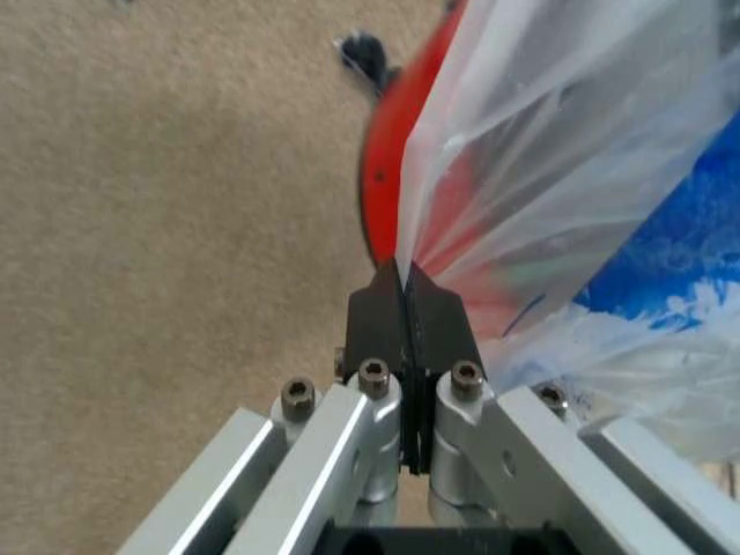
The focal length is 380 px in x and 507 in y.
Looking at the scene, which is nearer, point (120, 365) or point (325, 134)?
point (120, 365)

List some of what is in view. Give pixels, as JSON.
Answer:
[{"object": "film", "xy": [555, 174]}]

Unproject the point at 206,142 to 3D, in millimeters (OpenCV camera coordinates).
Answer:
(-170, -111, 395)

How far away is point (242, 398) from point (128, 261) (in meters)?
0.145

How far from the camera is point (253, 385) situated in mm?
377

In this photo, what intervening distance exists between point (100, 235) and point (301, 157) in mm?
207

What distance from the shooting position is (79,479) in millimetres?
318

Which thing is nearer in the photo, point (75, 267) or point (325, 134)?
point (75, 267)

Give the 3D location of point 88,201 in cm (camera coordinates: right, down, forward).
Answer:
(-26.1, -5.7, 34.9)

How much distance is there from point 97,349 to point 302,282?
0.634 ft

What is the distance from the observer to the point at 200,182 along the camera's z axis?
0.388m

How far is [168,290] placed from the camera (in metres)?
0.362

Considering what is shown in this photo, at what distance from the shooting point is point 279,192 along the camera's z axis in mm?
417

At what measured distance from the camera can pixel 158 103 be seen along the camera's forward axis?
0.383 metres

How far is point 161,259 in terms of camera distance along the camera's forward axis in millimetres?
365

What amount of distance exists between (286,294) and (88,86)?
24.4 cm

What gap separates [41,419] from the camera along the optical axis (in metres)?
0.314
